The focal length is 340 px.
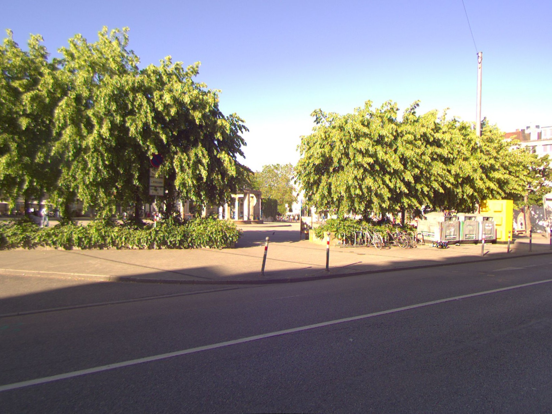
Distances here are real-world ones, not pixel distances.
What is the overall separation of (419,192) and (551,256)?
20.6ft

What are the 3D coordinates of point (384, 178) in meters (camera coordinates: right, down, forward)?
(5.11, -1.28, 15.99)

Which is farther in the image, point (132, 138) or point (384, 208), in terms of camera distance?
point (384, 208)

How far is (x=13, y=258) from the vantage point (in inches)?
395

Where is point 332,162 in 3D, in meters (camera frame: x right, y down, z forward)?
(2.68, -2.03, 16.13)

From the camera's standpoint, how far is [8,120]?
39.2ft

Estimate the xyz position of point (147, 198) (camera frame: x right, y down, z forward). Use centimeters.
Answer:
(-550, -33, 1459)

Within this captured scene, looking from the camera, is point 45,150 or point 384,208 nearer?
point 45,150

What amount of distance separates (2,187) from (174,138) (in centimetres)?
616

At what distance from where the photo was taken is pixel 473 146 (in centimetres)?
1941

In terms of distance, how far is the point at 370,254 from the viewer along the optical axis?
41.2 ft

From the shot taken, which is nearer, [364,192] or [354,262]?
[354,262]

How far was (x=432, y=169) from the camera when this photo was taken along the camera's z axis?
17.1 metres

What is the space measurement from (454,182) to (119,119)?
16961mm

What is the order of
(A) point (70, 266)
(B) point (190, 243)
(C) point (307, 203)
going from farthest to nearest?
(C) point (307, 203) → (B) point (190, 243) → (A) point (70, 266)

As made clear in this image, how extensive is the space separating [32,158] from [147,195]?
4.15m

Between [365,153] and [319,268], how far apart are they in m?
8.08

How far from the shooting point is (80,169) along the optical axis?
11840mm

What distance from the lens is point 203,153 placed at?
13.3 metres

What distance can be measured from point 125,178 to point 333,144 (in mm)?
9317

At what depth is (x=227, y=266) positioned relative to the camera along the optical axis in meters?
9.58

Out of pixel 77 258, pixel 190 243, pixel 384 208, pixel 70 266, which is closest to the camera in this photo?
pixel 70 266

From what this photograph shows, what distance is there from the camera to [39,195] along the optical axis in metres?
12.8
